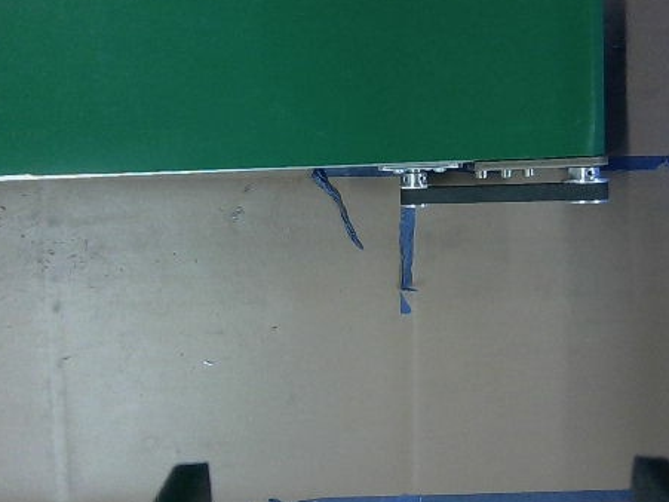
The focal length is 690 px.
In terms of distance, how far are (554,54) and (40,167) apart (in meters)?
0.306

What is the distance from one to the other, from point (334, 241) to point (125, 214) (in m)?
0.146

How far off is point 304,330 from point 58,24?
0.815ft

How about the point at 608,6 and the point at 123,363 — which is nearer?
the point at 608,6

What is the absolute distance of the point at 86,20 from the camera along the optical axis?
1.313 feet

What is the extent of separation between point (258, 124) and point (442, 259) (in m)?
0.163

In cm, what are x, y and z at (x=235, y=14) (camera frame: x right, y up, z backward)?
(-5.7, 13.6, -39.7)

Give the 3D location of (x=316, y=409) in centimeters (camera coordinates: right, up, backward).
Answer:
(-1.2, -11.2, -49.7)

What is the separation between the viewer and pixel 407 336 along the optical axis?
0.488 meters

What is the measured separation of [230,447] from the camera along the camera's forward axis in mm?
502

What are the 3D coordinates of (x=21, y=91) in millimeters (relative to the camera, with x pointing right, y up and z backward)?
(-181, 93, -406)

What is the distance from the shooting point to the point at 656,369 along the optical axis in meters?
0.484

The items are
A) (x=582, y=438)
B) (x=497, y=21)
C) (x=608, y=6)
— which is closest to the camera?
(x=497, y=21)

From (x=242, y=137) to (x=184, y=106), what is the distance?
38 millimetres

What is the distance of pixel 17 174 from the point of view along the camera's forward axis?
1.342ft

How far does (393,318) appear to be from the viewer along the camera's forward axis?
1.596 feet

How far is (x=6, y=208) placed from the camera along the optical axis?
48.6cm

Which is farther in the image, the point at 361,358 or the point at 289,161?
the point at 361,358

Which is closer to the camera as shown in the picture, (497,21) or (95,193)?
(497,21)

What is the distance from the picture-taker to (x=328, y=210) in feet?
1.569

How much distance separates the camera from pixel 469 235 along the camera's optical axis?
477 mm

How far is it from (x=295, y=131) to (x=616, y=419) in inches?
12.09

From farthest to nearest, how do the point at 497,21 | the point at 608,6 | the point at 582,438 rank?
the point at 582,438 → the point at 608,6 → the point at 497,21
